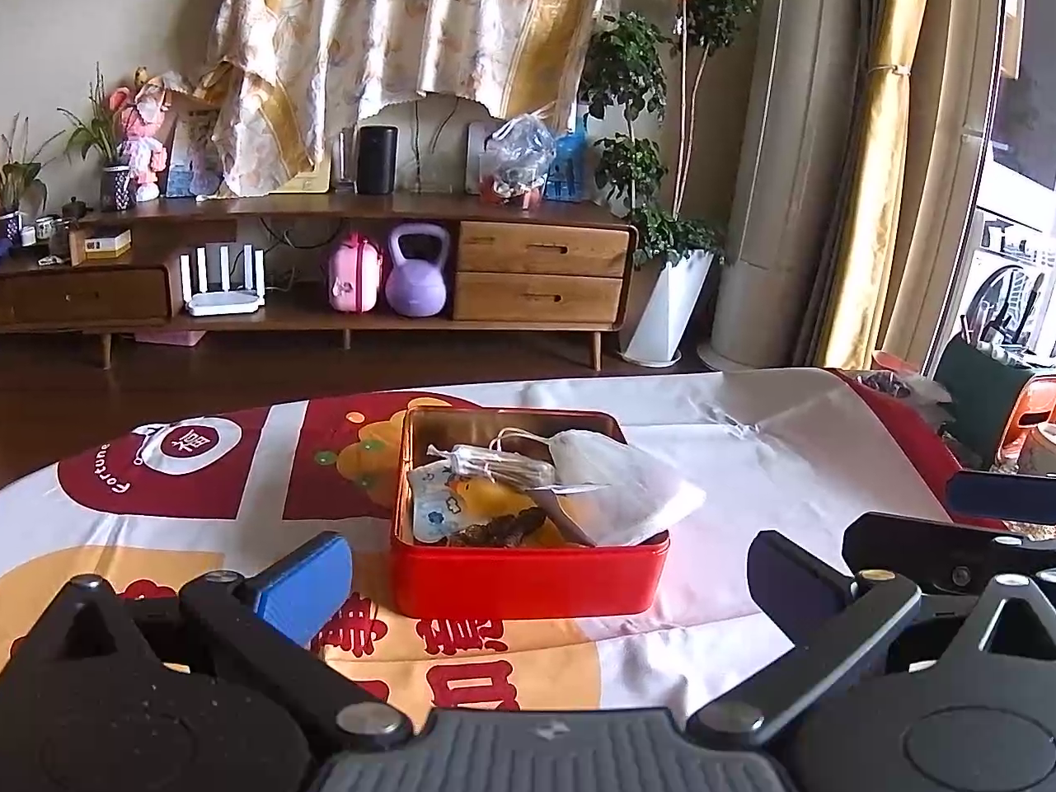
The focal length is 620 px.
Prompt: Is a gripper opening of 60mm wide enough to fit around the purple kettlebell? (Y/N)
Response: N

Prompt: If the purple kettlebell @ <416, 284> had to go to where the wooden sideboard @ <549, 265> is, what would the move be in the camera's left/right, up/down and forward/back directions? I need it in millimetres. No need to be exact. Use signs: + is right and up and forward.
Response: +375, +60, +54

